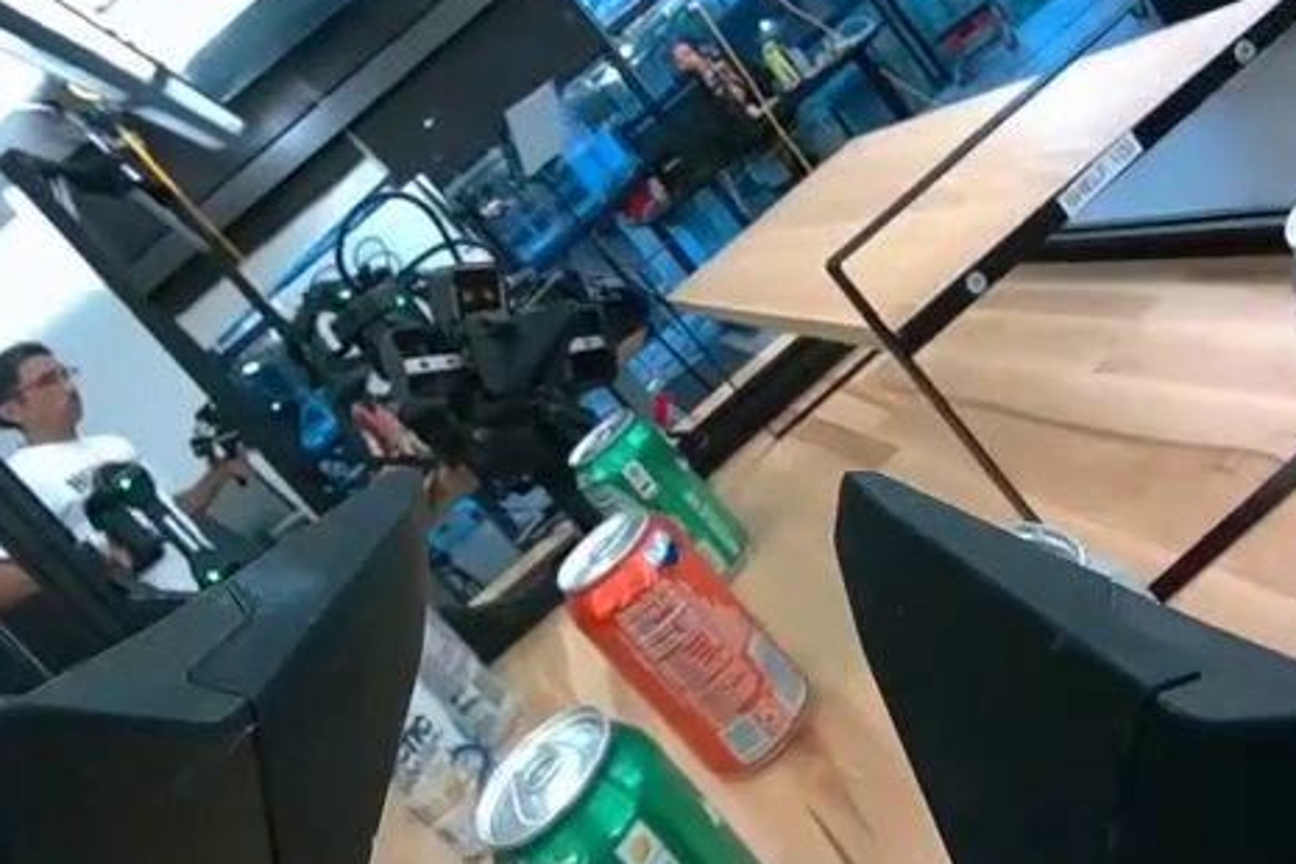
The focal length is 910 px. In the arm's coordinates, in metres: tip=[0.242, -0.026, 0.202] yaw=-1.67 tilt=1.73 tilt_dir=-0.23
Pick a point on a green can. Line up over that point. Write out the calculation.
Green can: pixel (592, 806)
Where the gripper would land: below the picture
Error right in the picture ≈ -0.087 m
Error up in the picture ≈ 0.132 m
Picture right, in the arm's axes = (cos(yaw), sin(yaw)) = (cos(-1.67), sin(-1.67)) = (-0.099, -0.995)
Picture up, in the arm's axes = (-sin(yaw), cos(yaw)) = (0.995, -0.099)
Move = error right × picture right + error up × picture up = -0.087 × (-0.099, -0.995) + 0.132 × (0.995, -0.099) = (0.140, 0.073) m
Goal = tip + move = (0.242, -0.026) + (0.140, 0.073) = (0.382, 0.047) m
Length of the move = √(0.140² + 0.073²) = 0.158 m
Lined up before moving (within 0.02 m)? 0.158 ≥ 0.02, so no
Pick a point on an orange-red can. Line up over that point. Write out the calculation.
Orange-red can: pixel (661, 617)
Where the gripper would land: below the picture
Error right in the picture ≈ -0.063 m
Error up in the picture ≈ 0.266 m
Picture right, in the arm's axes = (cos(yaw), sin(yaw)) = (cos(-1.67), sin(-1.67)) = (-0.099, -0.995)
Picture up, in the arm's axes = (-sin(yaw), cos(yaw)) = (0.995, -0.099)
Move = error right × picture right + error up × picture up = -0.063 × (-0.099, -0.995) + 0.266 × (0.995, -0.099) = (0.271, 0.036) m
Goal = tip + move = (0.242, -0.026) + (0.271, 0.036) = (0.513, 0.010) m
Length of the move = √(0.271² + 0.036²) = 0.273 m
Lined up before moving (within 0.02 m)? 0.273 ≥ 0.02, so no
